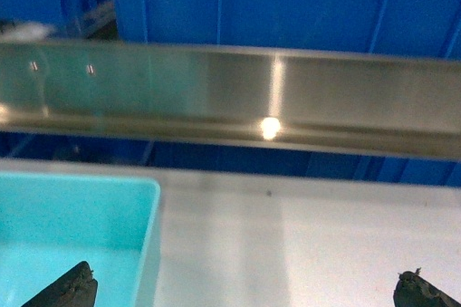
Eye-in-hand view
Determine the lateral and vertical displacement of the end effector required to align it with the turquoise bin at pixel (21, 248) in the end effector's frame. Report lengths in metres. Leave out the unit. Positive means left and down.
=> [+0.214, +0.175]
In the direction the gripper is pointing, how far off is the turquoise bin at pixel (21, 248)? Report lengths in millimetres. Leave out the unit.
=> 221
